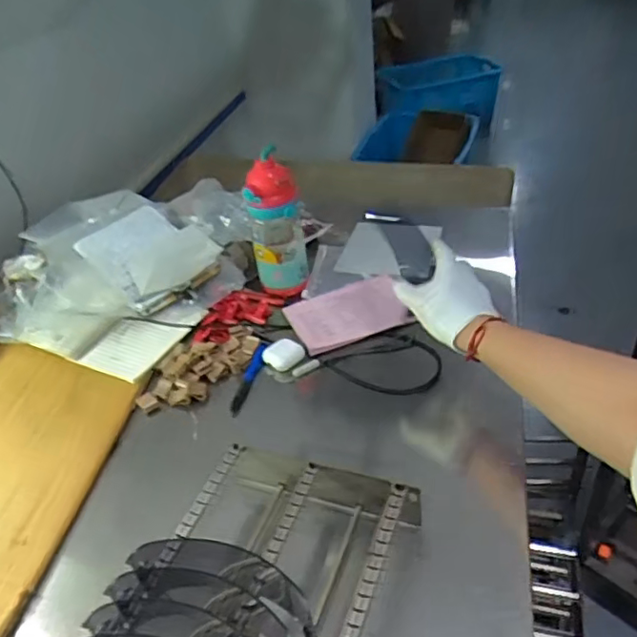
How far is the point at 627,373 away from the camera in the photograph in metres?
0.491

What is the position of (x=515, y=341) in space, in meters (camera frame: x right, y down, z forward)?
(0.196, 0.023, 0.588)

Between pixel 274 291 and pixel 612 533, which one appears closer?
pixel 274 291

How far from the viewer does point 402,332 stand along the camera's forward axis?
0.812 m

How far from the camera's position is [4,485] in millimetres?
665

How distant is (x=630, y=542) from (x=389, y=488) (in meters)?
0.995

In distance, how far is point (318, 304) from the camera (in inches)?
34.95

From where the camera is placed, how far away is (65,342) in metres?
0.821

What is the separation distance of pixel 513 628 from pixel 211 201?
0.689 meters

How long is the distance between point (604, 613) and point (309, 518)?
0.980m

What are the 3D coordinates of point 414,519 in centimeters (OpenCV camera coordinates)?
(9.3, 19.4, 57.3)

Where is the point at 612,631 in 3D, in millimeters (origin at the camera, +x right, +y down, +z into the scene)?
(606, 646, 1219)

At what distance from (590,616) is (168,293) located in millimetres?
1110

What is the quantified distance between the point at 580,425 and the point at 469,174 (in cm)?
143.7

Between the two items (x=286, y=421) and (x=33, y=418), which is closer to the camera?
(x=33, y=418)

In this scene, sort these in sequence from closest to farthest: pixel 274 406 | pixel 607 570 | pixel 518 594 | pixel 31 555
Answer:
1. pixel 518 594
2. pixel 31 555
3. pixel 274 406
4. pixel 607 570

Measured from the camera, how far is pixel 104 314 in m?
0.852

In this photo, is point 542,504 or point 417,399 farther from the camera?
point 542,504

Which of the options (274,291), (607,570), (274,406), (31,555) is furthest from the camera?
(607,570)

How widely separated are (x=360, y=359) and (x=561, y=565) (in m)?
0.742

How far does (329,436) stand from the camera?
1.221 metres

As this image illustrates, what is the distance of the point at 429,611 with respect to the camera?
0.524 metres

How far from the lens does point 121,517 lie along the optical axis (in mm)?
646
